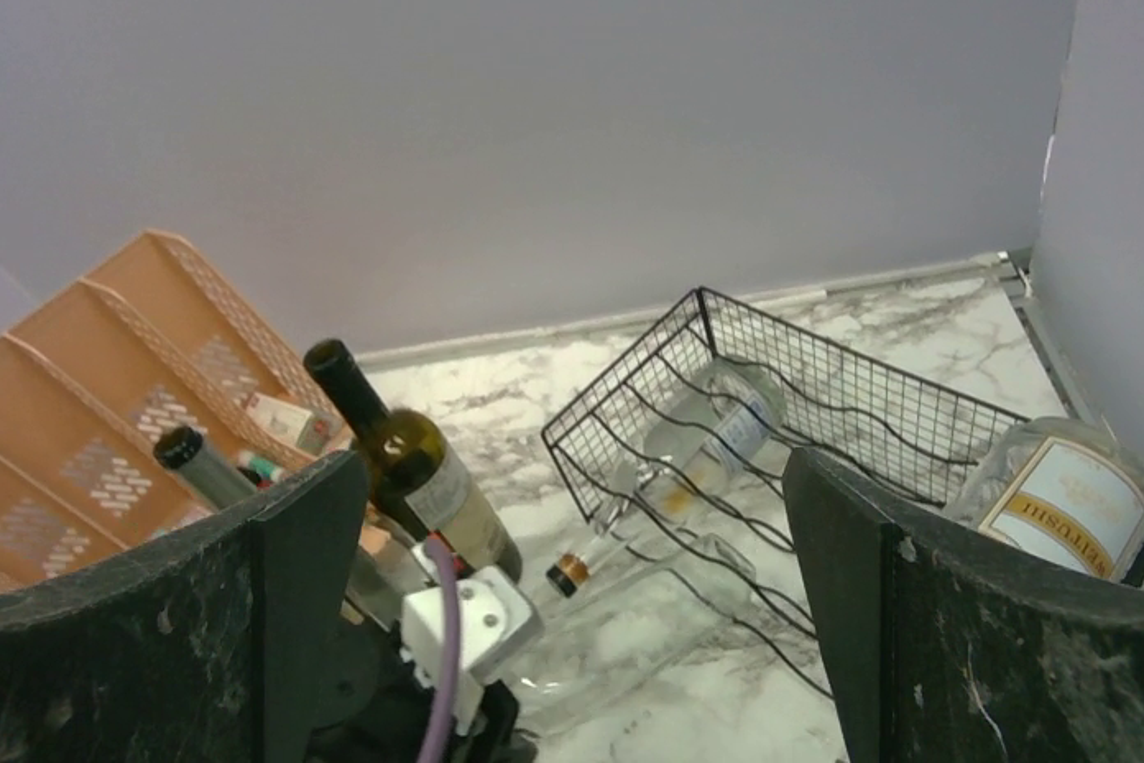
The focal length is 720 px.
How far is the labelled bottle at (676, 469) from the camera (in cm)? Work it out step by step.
True size ≈ 25.2 cm
Opposite edges: (561, 592), (765, 374)
Size in pixels = √((765 − 561)² + (592 − 374)²) = 299 px
Distance = focal length × true size / size in pixels = 720 × 25.2 / 299 = 60.7 cm
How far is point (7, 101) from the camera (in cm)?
71.4
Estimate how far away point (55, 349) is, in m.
0.683
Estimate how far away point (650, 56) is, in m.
0.647
